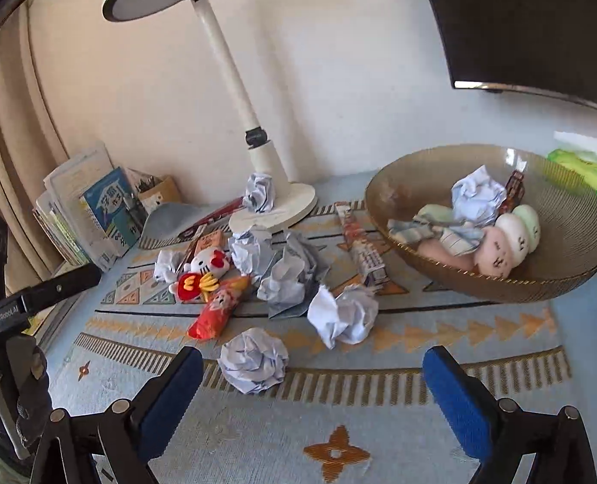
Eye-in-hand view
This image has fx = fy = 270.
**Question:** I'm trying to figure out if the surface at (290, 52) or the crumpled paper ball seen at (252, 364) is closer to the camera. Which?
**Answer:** The crumpled paper ball seen at (252, 364).

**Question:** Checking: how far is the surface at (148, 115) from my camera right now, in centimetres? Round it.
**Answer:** Roughly 50 centimetres.

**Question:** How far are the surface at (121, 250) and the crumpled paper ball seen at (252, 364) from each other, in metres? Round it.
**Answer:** Roughly 0.62 metres.

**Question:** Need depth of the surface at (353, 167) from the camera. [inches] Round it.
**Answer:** Roughly 19 inches.

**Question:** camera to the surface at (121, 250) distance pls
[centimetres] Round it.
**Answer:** Roughly 61 centimetres.

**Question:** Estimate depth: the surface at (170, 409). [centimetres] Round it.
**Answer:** Roughly 7 centimetres.

